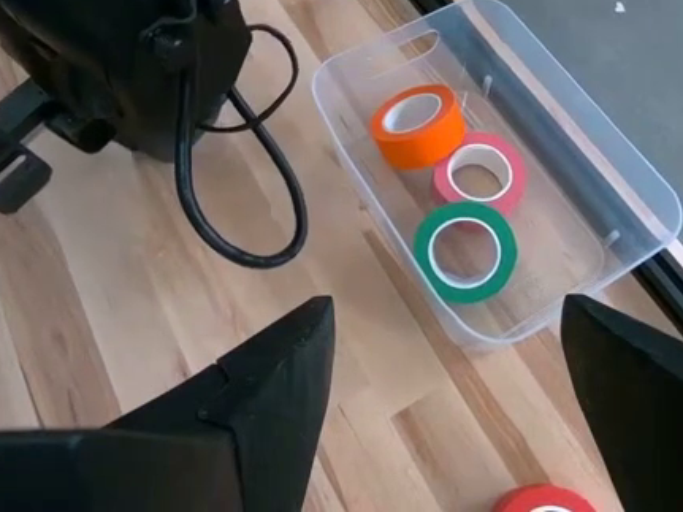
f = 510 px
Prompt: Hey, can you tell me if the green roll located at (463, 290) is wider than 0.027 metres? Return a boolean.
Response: true

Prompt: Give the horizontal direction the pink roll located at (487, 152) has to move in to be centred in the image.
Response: left

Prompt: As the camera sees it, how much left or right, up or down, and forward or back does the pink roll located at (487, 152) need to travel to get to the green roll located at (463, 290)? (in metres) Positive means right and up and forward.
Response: [-0.021, -0.088, -0.044]

